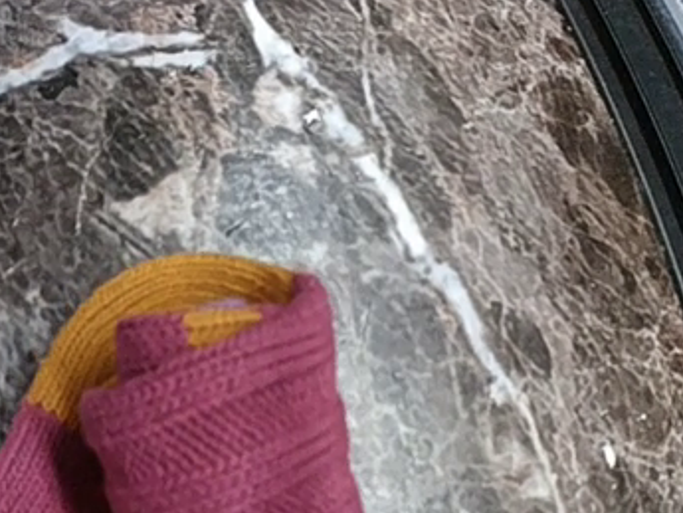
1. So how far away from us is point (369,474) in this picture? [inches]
4.6 inches or so.
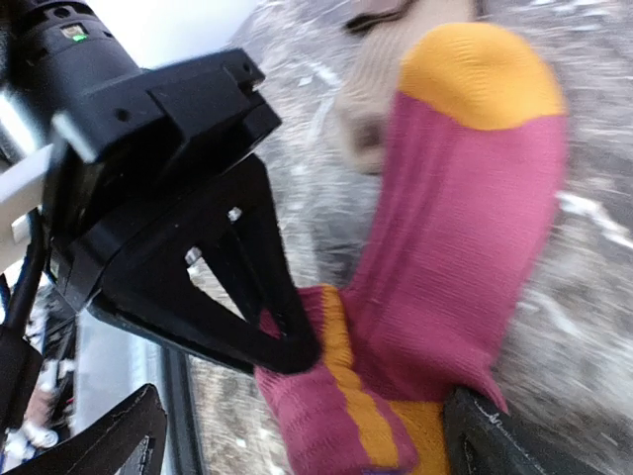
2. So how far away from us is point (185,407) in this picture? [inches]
8.1 inches or so.
